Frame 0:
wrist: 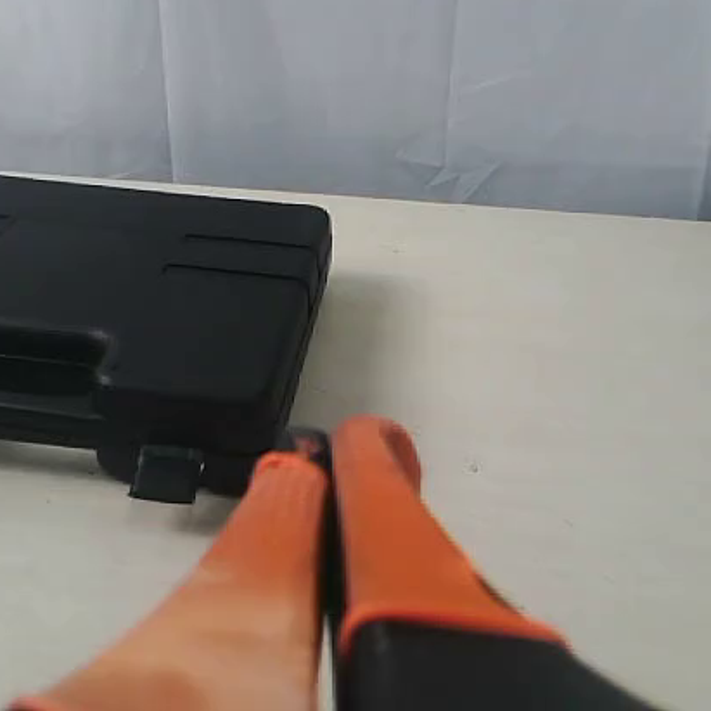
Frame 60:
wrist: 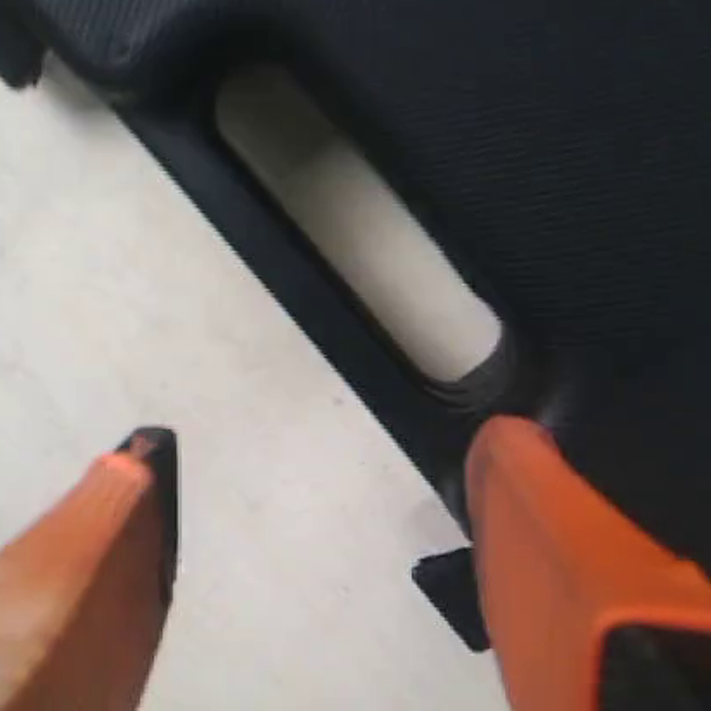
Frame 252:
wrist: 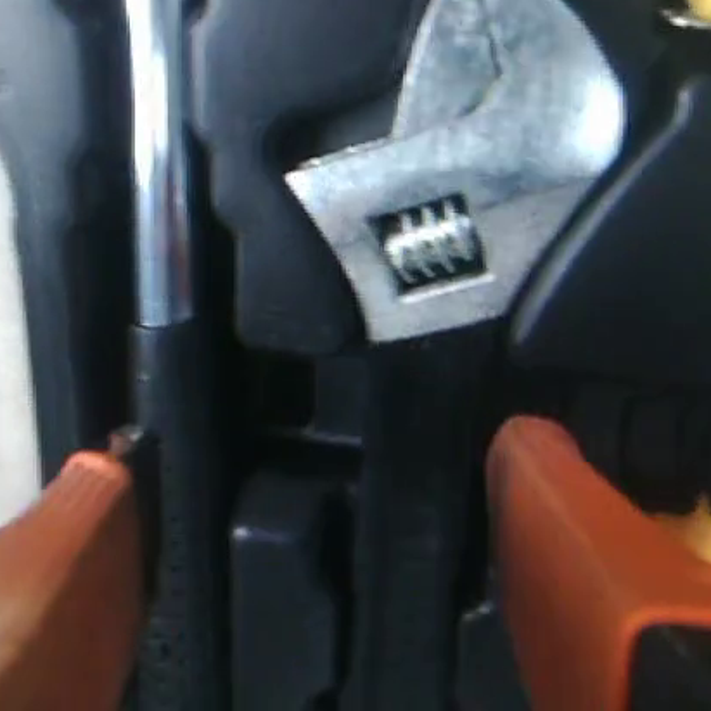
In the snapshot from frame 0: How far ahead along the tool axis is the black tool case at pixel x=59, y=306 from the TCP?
26.8cm.
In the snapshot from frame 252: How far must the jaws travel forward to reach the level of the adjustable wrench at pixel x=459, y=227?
2.0cm.
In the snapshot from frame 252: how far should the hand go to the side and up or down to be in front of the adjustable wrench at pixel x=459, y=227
1.9cm to the right, 3.2cm up.
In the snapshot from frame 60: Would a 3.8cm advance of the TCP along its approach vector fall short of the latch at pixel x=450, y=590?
Yes.
